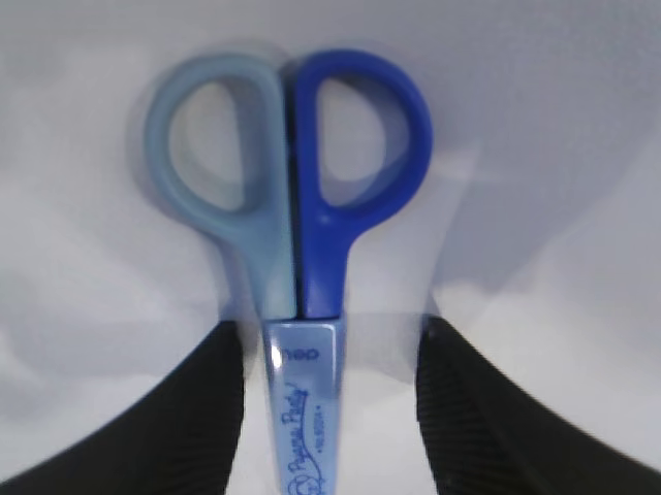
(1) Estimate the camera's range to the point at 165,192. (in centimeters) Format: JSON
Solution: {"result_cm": 9.8}
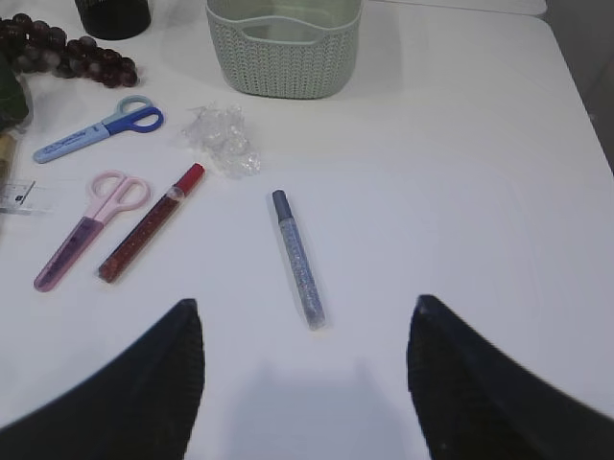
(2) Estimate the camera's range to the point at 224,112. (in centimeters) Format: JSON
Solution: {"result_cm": 48.6}
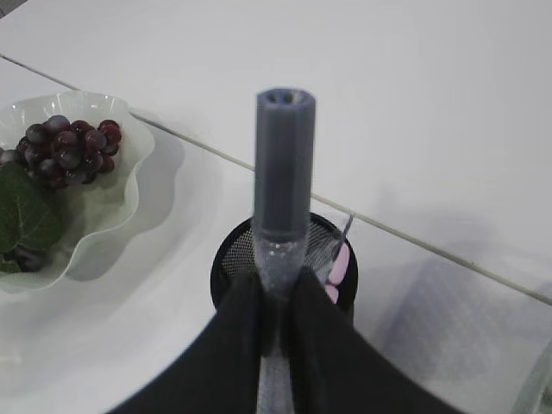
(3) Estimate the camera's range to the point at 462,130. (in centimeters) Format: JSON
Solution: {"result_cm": 40.9}
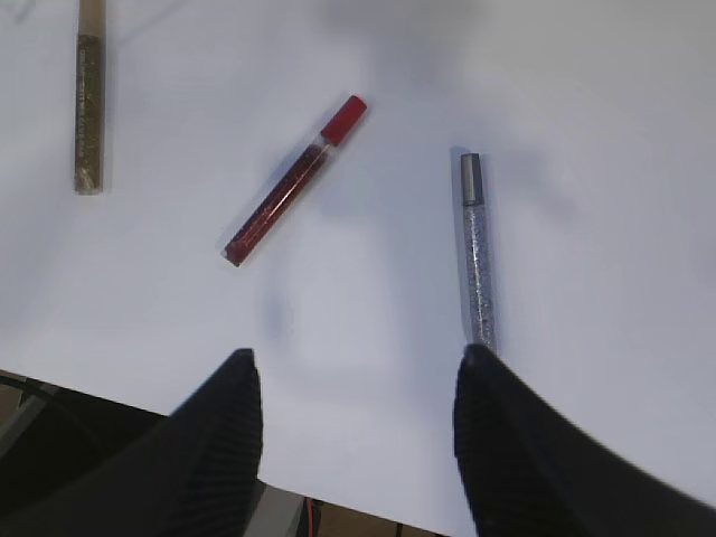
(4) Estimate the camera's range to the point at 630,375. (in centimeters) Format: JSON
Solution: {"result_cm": 35.4}
